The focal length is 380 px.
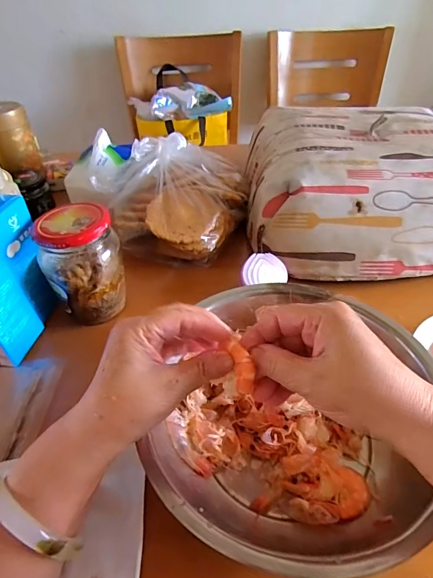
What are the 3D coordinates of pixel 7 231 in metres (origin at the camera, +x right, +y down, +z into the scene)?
(-0.219, -0.060, 0.400)

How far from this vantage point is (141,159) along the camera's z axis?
57.5 cm

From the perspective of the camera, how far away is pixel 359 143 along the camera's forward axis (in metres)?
0.552

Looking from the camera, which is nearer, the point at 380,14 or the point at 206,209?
the point at 206,209

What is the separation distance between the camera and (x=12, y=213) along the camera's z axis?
0.406 meters

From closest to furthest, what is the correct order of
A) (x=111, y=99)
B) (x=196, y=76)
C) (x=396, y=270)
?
(x=396, y=270), (x=196, y=76), (x=111, y=99)

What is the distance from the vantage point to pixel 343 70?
51.05 inches

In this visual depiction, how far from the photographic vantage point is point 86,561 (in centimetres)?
29.5

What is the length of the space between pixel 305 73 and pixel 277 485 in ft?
4.061

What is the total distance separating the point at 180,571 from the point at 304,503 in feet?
0.354

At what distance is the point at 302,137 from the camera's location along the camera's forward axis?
576mm

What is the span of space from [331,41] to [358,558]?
143.7 centimetres

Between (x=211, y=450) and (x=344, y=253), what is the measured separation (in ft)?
0.993

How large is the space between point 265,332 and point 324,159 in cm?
34.5

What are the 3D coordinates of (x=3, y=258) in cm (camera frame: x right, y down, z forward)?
(-22.2, -3.2, 39.8)

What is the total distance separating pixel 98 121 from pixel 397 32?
3.693 ft

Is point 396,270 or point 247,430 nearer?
point 247,430

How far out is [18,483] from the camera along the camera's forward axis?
0.243m

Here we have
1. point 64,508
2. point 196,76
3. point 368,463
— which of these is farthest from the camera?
point 196,76

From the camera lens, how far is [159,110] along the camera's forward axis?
1.161m

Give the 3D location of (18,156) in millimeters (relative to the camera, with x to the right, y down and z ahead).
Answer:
(-340, -228, 656)

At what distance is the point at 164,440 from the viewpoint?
330 millimetres

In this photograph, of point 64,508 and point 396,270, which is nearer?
point 64,508
